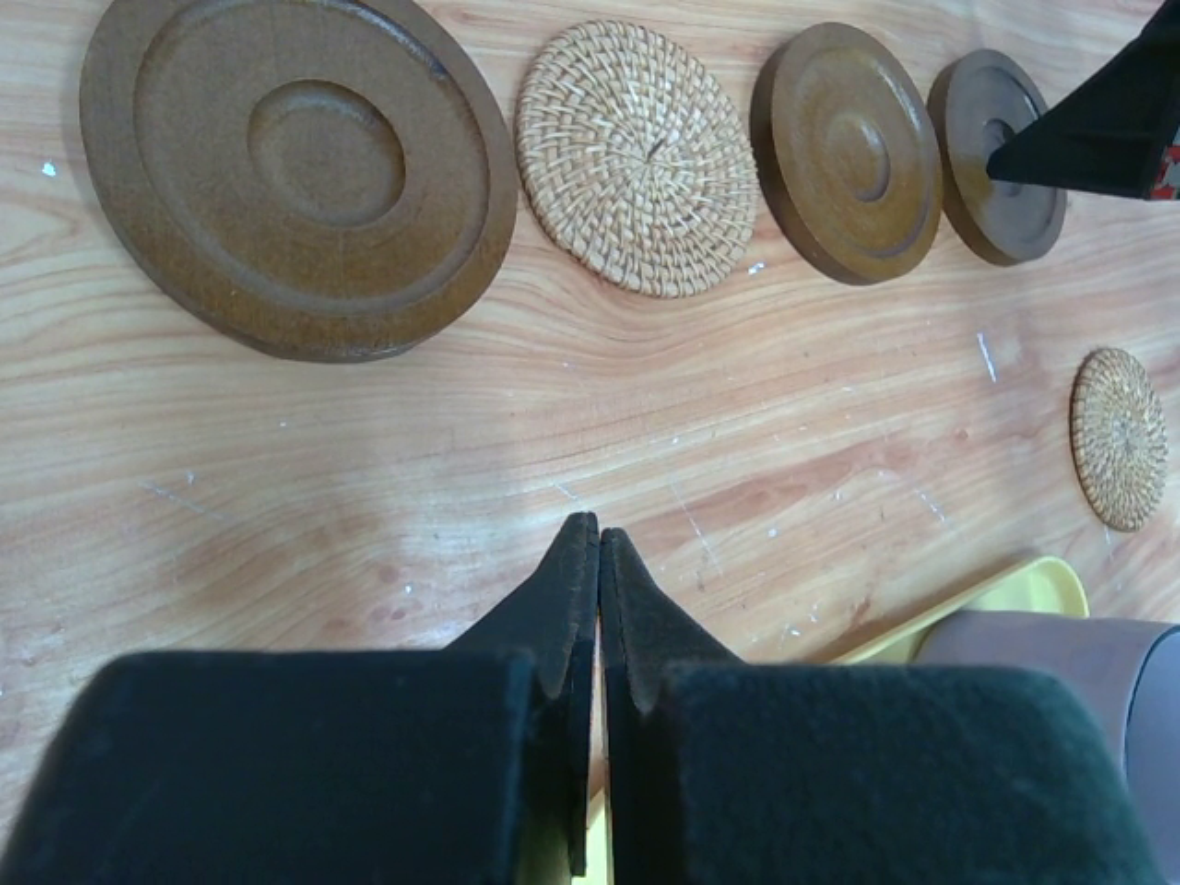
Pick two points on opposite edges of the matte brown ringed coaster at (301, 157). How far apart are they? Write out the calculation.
Physical size ≈ 10.8 cm
Edge pixels: (94, 180), (517, 180)
Apparent size = 517 − 94 = 423 px
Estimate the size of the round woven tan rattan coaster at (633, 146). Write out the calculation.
Physical size ≈ 9.6 cm
Edge pixels: (528, 75), (745, 243)
Apparent size = √((745 − 528)² + (243 − 75)²) = 274 px
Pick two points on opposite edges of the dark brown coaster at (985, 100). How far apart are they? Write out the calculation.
Physical size ≈ 10.7 cm
Edge pixels: (974, 53), (1017, 262)
Apparent size = √((1017 − 974)² + (262 − 53)²) = 213 px
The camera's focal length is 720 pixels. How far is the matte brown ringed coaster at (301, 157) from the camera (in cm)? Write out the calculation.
Depth = focal length × physical size / apparent size = 720 × 10.8 / 423 = 18.4 cm
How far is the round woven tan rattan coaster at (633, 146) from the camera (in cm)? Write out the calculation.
Depth = focal length × physical size / apparent size = 720 × 9.6 / 274 = 25.2 cm
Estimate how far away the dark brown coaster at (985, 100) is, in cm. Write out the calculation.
Depth = focal length × physical size / apparent size = 720 × 10.7 / 213 = 36.2 cm
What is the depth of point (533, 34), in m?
0.237
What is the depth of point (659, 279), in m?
0.249
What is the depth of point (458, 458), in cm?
21.3
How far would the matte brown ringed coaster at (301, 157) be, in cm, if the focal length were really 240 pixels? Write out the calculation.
Depth = focal length × physical size / apparent size = 240 × 10.8 / 423 = 6.1 cm
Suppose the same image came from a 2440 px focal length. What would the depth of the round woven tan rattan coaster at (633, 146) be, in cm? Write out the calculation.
Depth = focal length × physical size / apparent size = 2440 × 9.6 / 274 = 85.5 cm
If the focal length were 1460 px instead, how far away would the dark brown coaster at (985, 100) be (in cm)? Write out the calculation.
Depth = focal length × physical size / apparent size = 1460 × 10.7 / 213 = 73.3 cm
